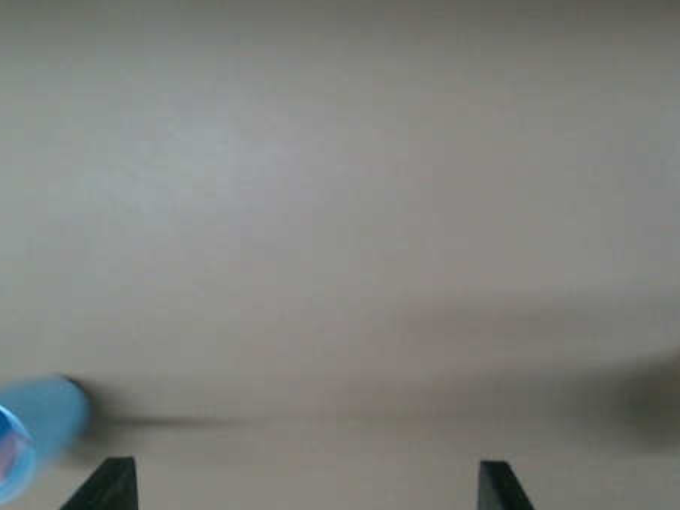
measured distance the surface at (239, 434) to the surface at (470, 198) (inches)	11.4
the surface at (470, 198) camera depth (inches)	19.1
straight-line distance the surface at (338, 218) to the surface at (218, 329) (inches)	5.7
